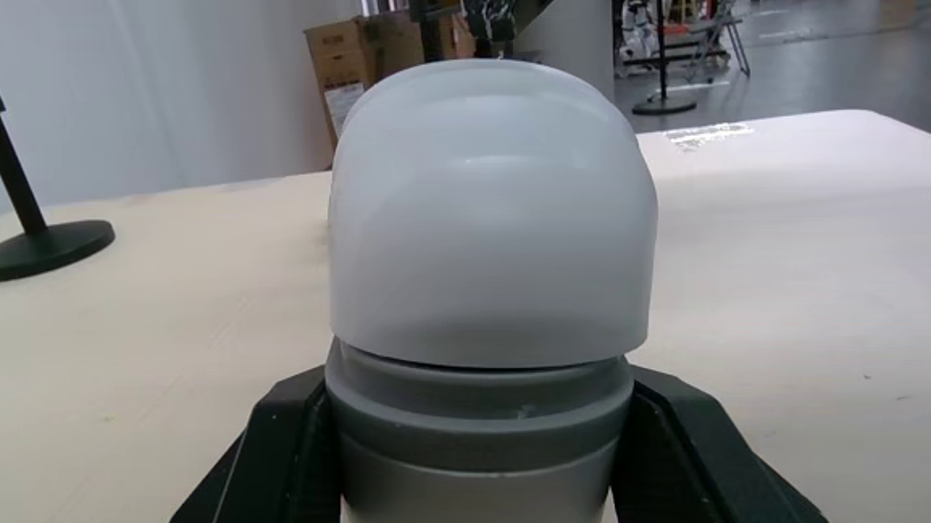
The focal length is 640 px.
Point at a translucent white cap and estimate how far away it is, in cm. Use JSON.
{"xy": [491, 207], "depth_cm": 6.8}
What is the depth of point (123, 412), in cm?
24.9
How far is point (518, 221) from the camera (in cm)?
6.8
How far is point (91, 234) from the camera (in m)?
0.48
